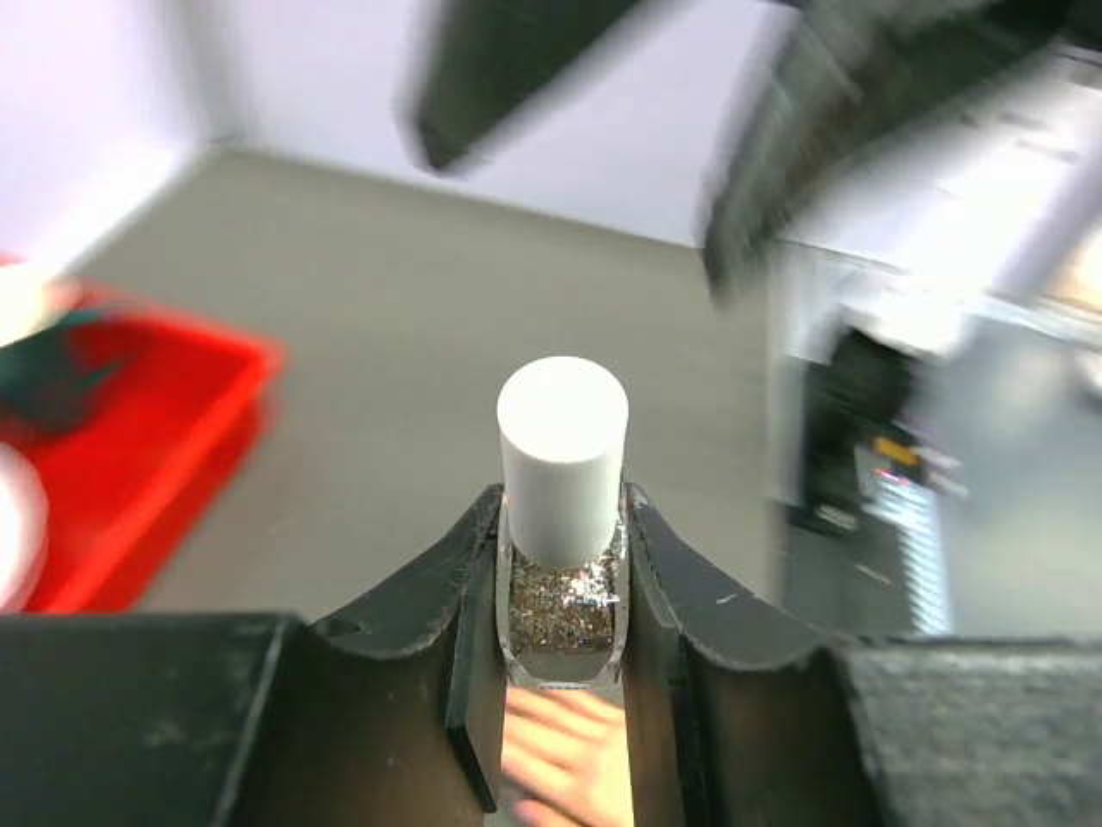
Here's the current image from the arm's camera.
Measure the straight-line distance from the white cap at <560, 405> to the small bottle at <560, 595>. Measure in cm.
3.4 centimeters
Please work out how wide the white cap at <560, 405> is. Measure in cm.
1.5 centimeters
